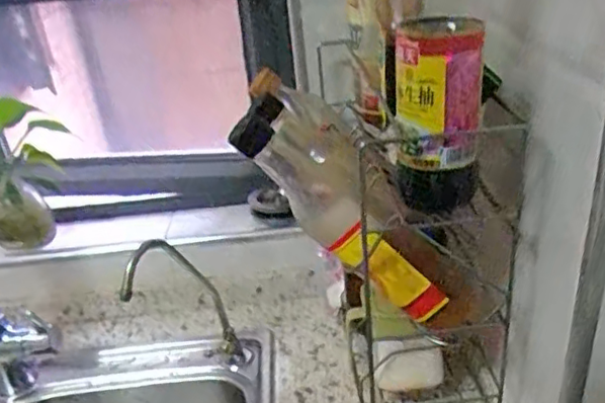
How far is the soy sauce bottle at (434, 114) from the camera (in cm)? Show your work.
Edge pixels: (441, 15), (441, 214)
Actual span ≈ 14.5 cm
Span in pixels = 214 - 15 = 199 px
Focal length ≈ 620 px
Distance from the camera = focal length · actual span / span in pixels = 620 · 14.5 / 199 = 45.2 cm
